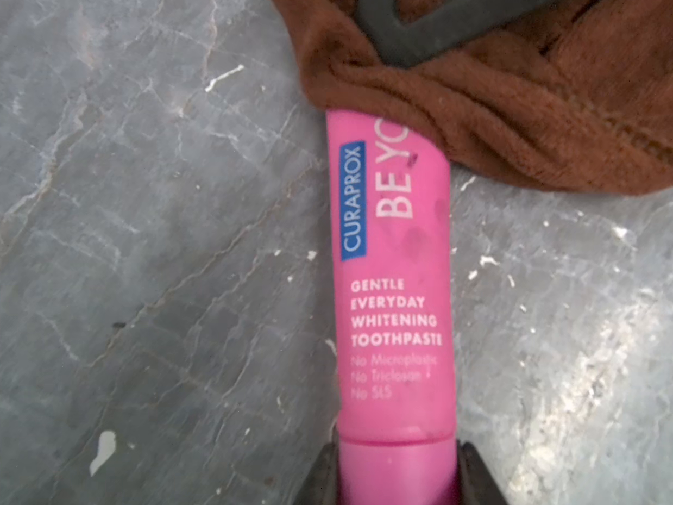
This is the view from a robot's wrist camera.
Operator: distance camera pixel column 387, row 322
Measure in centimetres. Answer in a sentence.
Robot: Seen from the camera, pixel column 387, row 322 lies at a depth of 8.3cm.
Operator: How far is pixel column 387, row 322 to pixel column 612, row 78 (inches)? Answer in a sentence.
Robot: In the real scene, pixel column 387, row 322 and pixel column 612, row 78 are separated by 3.9in, point to point.
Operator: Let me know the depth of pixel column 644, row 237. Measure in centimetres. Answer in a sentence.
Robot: Measured from the camera, pixel column 644, row 237 is 9.9cm away.
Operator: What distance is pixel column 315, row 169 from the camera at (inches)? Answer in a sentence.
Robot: Relative to the camera, pixel column 315, row 169 sits at a depth of 4.9in.
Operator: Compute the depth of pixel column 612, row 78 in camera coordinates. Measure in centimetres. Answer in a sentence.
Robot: Pixel column 612, row 78 has a depth from the camera of 9.8cm.
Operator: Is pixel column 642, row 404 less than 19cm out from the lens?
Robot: Yes.
